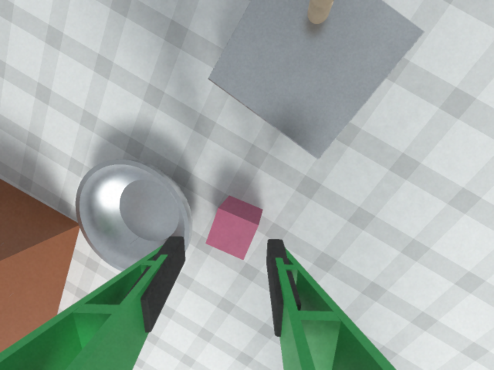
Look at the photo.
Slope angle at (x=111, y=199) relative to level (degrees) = 34°
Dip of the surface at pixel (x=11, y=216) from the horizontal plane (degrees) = 90°
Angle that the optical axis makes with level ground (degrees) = 73°
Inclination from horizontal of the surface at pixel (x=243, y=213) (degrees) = 90°
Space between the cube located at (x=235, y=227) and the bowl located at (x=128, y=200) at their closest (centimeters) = 1.2 cm
